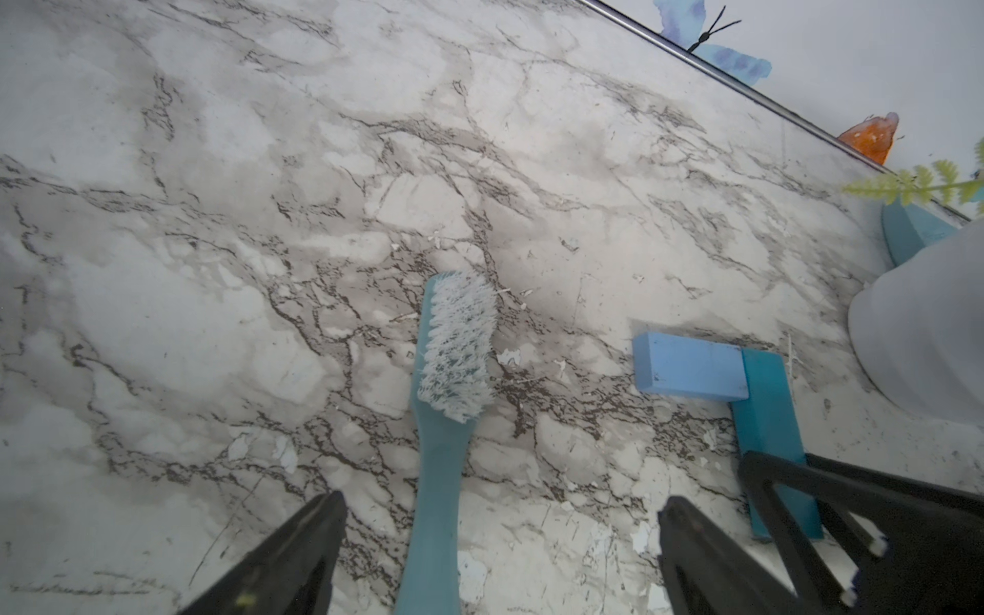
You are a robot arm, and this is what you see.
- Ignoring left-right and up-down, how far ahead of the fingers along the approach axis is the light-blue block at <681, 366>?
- around 9.3 centimeters
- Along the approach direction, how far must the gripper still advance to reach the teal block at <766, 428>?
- around 7.5 centimeters
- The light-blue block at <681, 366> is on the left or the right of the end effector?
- right
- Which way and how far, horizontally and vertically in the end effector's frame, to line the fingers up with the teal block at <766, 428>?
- 14.3 centimeters to the right, 4.6 centimeters down
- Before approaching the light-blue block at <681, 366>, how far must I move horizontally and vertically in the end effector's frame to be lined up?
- 10.0 centimeters to the right, 2.1 centimeters down
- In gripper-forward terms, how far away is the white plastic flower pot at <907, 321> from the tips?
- around 12.2 centimeters
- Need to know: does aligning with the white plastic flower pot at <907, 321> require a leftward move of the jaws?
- no
